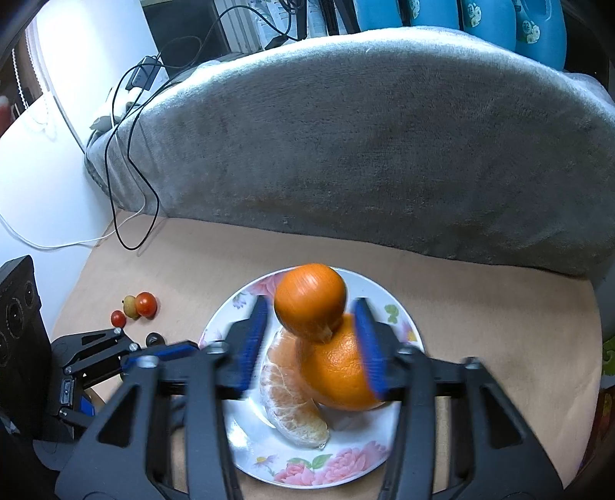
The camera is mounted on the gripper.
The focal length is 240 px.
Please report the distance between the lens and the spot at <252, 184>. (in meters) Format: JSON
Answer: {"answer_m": 0.224}
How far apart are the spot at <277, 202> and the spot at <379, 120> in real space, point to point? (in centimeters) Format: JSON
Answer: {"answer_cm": 13.4}
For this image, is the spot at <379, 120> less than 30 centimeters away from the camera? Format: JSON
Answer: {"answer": true}
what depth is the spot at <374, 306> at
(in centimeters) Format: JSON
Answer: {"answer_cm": 17.0}
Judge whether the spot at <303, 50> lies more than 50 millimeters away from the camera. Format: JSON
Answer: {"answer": true}
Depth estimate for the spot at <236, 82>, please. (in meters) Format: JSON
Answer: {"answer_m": 0.138}
